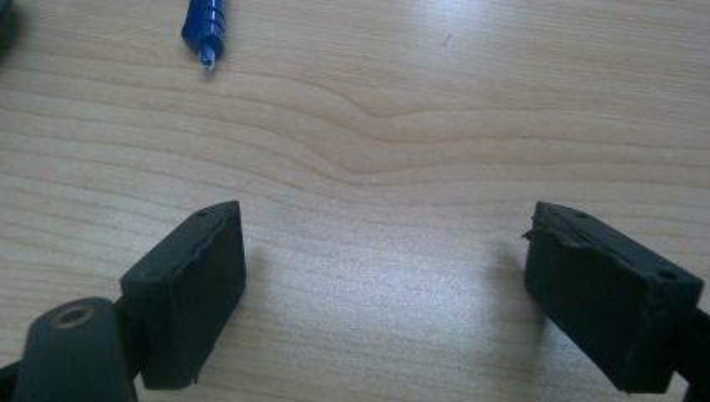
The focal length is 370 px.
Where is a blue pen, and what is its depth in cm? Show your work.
Position in the image: (203, 29)
Edges: (181, 35), (223, 35)
Size in the image = 223 - 181 = 42 px
Real size ≈ 1.6 cm
Distance = focal length × real size / size in the image = 370 × 1.6 / 42 = 14.1 cm
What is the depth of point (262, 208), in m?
0.114
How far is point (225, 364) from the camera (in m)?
0.093
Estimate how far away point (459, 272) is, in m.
0.105
